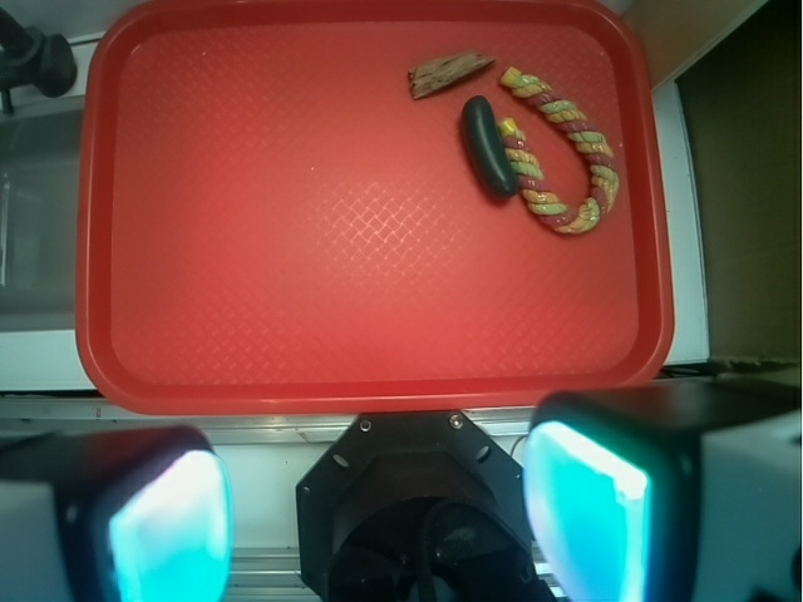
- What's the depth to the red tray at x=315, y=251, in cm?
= 29.0
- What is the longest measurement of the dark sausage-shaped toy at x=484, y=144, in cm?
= 7.2
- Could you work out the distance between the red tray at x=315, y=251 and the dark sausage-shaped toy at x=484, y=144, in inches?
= 5.4
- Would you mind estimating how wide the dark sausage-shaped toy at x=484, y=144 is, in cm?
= 2.3
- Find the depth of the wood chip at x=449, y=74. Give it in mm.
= 288
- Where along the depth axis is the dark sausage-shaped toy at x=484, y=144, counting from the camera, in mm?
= 278
